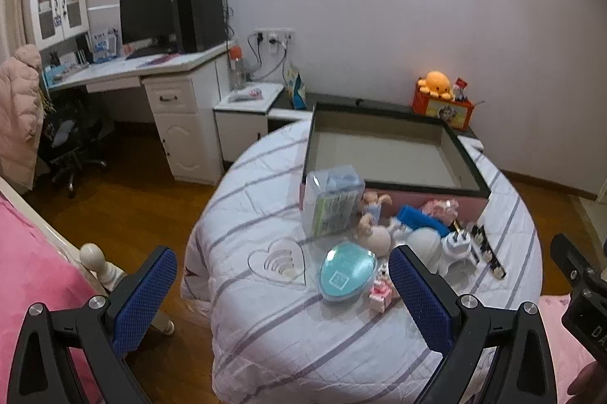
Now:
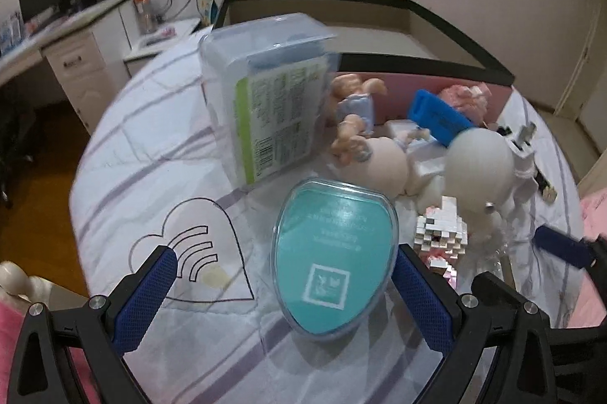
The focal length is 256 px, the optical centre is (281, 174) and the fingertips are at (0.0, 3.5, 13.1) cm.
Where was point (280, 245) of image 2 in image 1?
[324, 265]
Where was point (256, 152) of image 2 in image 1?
[321, 223]
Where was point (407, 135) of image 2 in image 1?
[393, 227]
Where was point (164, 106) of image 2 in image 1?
[270, 182]
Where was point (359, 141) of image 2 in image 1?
[367, 227]
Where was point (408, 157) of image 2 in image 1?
[392, 237]
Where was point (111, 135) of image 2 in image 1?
[237, 192]
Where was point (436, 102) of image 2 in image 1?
[412, 212]
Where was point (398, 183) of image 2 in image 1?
[382, 249]
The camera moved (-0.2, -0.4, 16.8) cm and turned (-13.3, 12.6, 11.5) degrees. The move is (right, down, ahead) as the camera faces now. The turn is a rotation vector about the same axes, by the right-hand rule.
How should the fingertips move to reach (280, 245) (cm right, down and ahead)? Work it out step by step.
Same point in image 1: (324, 265)
Lens distortion: too large to triangulate
Estimated depth ~ 10.1 cm
Right of the camera = (x - centre x) * depth / focal length = (280 - 281) * 10.1 / 256 = 0.0 cm
Down from the camera = (y - centre y) * depth / focal length = (245 - 174) * 10.1 / 256 = 2.8 cm
Offset = (right, down, depth) - fingertips = (0.0, 2.8, 10.1) - (0.0, 3.5, 13.1) = (0.0, -0.7, -3.0) cm
Would closing now pinch that exact spot? maybe
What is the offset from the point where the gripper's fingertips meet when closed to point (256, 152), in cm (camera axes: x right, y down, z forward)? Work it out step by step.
Same point in image 1: (321, 223)
Lens distortion: too large to triangulate
Estimated depth ~ 13.0 cm
Right of the camera = (x - centre x) * depth / focal length = (256 - 281) * 13.0 / 256 = -1.3 cm
Down from the camera = (y - centre y) * depth / focal length = (152 - 174) * 13.0 / 256 = -1.1 cm
Offset = (right, down, depth) - fingertips = (-1.3, -1.1, 13.0) - (0.0, 3.5, 13.1) = (-1.3, -4.6, -0.1) cm
Would closing now pinch that exact spot? no
